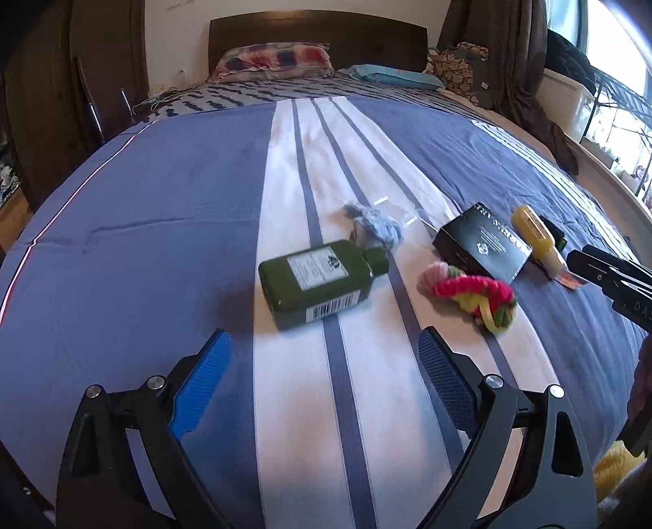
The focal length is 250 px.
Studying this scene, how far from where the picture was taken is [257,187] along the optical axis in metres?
0.252

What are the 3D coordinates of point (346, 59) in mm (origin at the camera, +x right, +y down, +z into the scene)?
(123, -1301, 1213)

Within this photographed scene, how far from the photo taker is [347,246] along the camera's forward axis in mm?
160

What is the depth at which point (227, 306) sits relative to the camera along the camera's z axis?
152mm

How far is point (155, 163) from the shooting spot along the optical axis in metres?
0.310

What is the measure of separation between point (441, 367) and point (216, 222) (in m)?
0.205

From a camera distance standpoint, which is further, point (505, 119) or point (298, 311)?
point (505, 119)

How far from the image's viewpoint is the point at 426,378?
12.4 centimetres

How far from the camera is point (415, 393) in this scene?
118 mm

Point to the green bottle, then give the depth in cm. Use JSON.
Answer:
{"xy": [321, 282], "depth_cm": 13.8}

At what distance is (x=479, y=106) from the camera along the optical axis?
100.2 centimetres

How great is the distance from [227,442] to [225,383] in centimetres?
3.4

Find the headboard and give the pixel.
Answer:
[318,39]

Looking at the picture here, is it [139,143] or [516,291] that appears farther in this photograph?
[139,143]

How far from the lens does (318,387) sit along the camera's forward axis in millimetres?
121

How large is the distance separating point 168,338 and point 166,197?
0.184 metres

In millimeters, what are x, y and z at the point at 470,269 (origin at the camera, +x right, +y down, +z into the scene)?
(105, 5, 163)

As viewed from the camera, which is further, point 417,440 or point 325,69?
point 325,69

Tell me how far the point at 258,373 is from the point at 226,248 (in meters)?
0.105
